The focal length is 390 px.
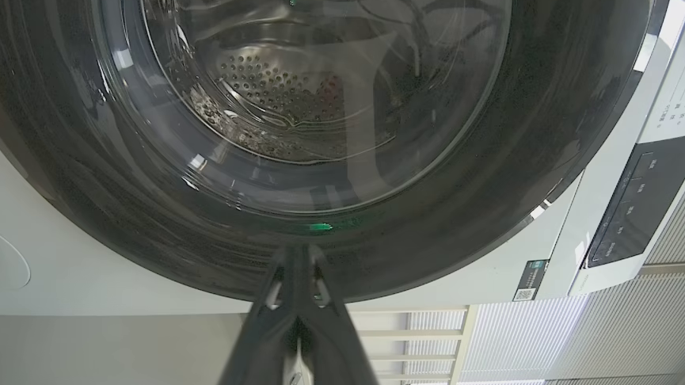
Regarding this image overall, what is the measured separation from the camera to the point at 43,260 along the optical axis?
0.388m

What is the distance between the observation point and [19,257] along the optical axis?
0.389 m

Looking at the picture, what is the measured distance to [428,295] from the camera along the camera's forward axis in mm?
422

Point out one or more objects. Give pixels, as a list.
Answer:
- dark control panel [642,204]

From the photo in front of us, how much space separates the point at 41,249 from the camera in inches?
15.03
